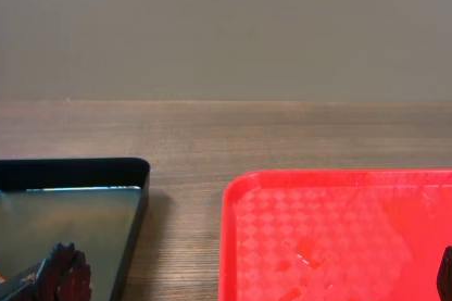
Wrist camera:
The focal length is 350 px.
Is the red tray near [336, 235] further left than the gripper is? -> No
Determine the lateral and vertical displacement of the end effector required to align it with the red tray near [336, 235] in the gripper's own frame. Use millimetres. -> You'd move 70 mm right and 159 mm down.
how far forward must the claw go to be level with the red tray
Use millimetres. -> Estimated 197 mm.
